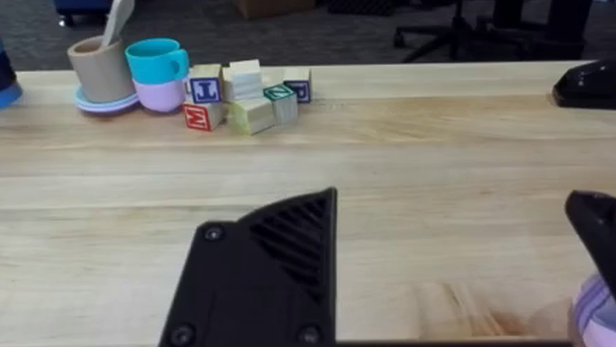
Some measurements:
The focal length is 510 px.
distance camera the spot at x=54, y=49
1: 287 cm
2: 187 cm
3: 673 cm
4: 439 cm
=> 1
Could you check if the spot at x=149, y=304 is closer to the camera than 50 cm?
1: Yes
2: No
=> 1
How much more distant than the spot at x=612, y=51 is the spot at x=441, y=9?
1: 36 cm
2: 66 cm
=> 2
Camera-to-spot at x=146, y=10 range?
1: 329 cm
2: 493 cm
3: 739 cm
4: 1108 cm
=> 1
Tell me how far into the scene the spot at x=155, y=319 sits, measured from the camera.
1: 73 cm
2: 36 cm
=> 2
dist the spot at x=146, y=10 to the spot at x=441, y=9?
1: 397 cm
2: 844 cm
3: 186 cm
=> 3
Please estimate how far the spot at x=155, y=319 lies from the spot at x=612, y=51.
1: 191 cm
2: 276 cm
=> 2
